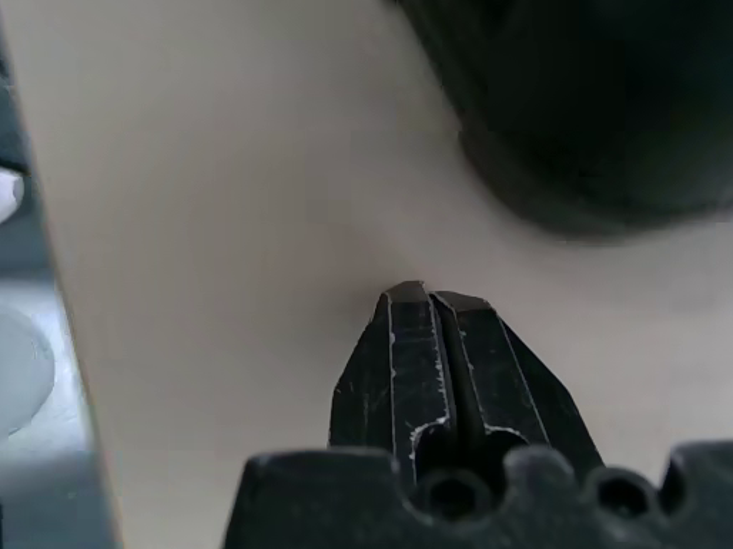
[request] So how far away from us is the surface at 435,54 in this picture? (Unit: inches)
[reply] 4.9 in
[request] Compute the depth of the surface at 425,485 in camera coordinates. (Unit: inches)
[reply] 2.4 in
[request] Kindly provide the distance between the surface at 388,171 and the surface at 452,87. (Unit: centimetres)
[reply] 2.5 cm
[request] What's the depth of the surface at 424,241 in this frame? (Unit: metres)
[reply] 0.116 m
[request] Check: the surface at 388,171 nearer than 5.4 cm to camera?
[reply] no
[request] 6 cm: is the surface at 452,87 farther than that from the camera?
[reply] yes
